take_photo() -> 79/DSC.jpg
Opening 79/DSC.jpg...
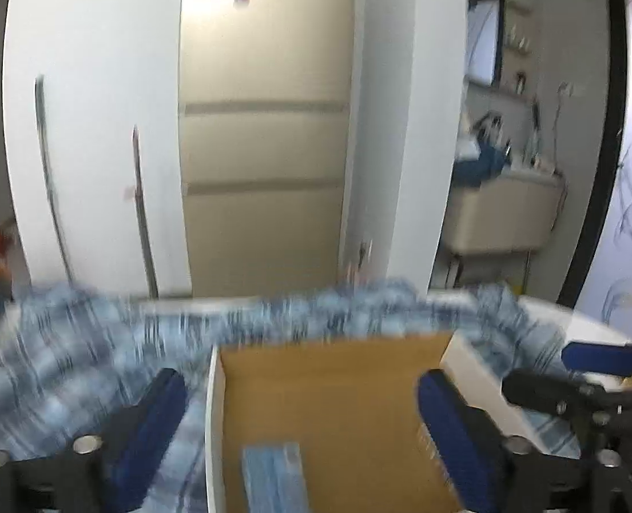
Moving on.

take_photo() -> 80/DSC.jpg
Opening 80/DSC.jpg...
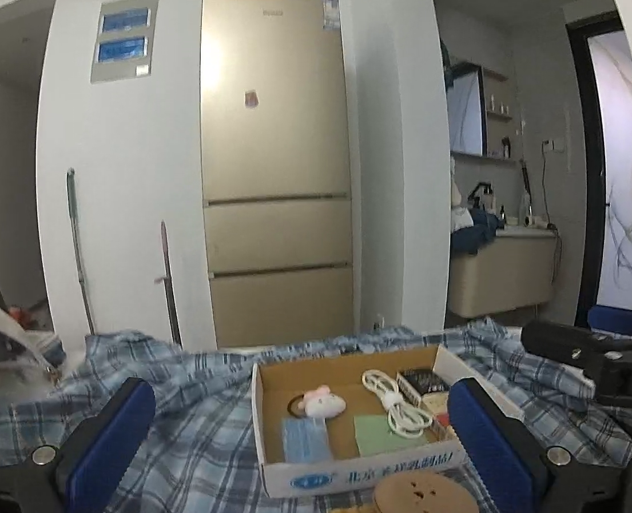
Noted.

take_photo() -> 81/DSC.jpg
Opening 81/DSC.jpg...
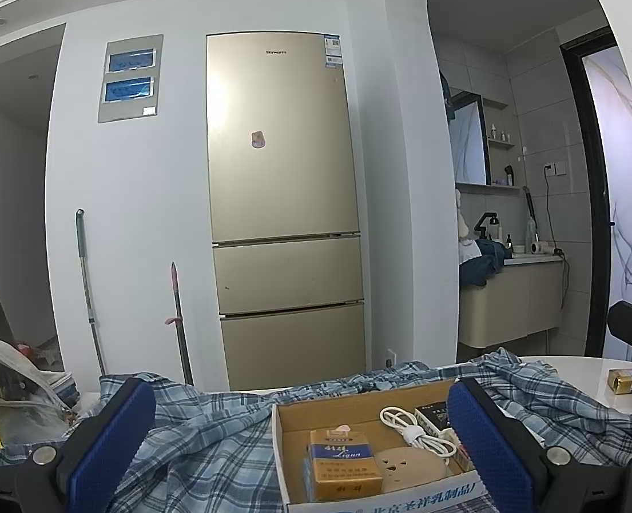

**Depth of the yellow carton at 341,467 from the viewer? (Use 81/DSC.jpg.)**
~24.2 centimetres

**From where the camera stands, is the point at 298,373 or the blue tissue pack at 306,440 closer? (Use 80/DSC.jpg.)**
the blue tissue pack at 306,440

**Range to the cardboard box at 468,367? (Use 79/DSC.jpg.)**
~30.5 centimetres

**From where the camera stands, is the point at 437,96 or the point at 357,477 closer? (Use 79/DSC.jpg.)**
the point at 357,477

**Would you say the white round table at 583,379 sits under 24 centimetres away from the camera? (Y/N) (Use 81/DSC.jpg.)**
N

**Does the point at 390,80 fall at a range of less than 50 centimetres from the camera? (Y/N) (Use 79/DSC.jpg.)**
N

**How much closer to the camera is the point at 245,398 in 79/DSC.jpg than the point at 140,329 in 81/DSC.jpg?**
126.2 centimetres

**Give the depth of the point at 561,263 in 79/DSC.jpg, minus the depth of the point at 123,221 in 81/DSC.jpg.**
23.5 centimetres

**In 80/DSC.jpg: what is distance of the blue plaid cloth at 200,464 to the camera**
~26.1 centimetres

